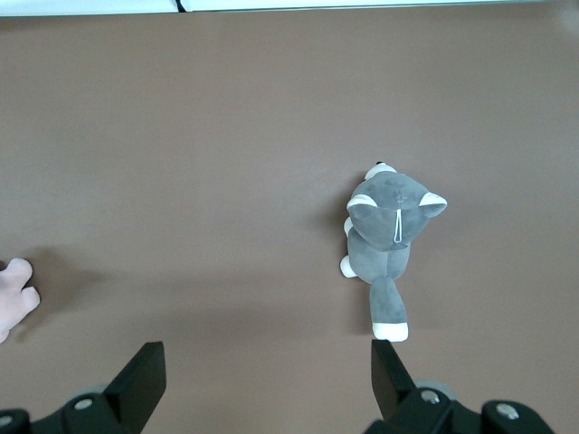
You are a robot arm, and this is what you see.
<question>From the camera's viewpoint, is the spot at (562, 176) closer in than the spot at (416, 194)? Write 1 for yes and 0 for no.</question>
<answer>0</answer>
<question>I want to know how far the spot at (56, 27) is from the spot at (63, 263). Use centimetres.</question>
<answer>42.5 cm.</answer>
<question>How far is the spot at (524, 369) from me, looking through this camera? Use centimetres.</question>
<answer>63.8 cm.</answer>
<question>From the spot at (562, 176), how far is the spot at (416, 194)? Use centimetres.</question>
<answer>36.4 cm.</answer>
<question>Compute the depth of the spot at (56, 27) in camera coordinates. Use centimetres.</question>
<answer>62.4 cm.</answer>
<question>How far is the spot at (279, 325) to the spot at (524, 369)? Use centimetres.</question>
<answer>45.9 cm.</answer>
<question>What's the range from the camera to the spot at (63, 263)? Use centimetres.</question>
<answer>62.1 cm.</answer>
